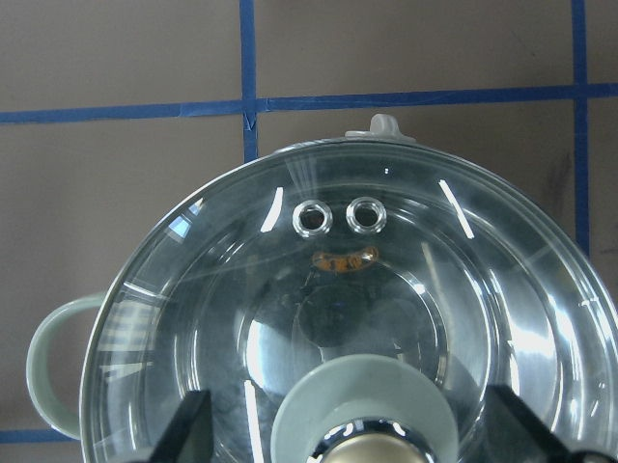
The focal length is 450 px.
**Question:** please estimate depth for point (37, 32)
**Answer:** About 32 centimetres.

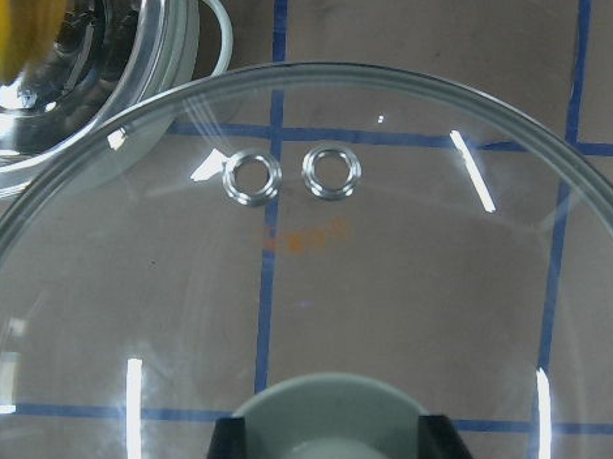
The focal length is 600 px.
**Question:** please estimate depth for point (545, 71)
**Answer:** About 48 centimetres.

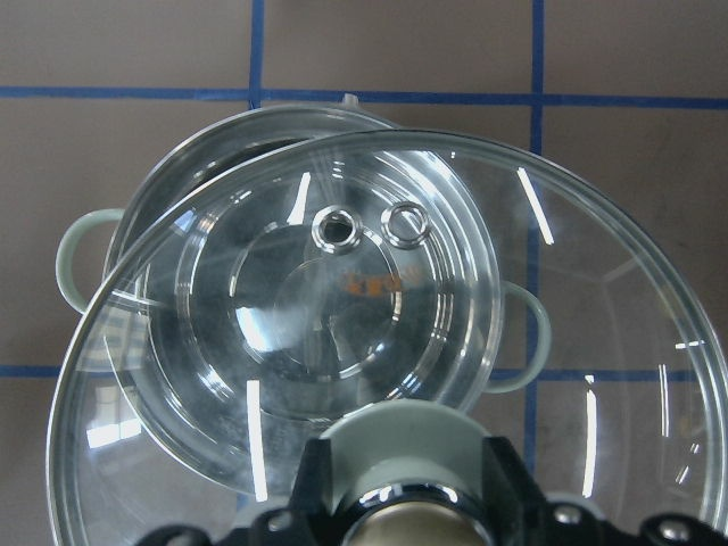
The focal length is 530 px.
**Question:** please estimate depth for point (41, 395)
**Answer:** About 44 centimetres.

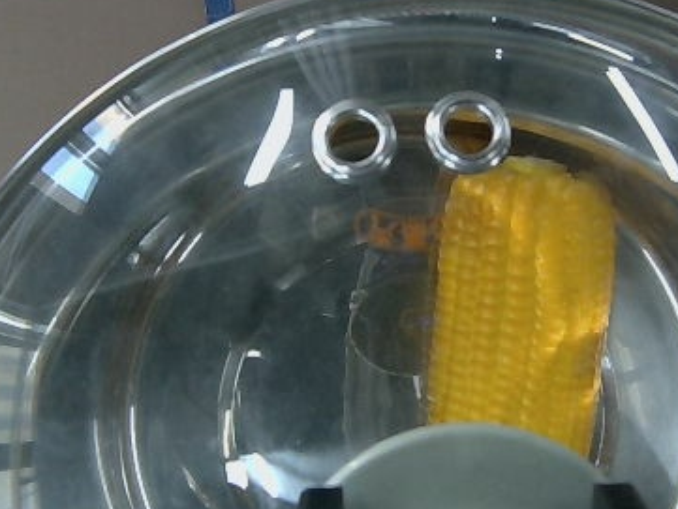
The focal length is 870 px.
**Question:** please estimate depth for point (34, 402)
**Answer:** About 22 centimetres.

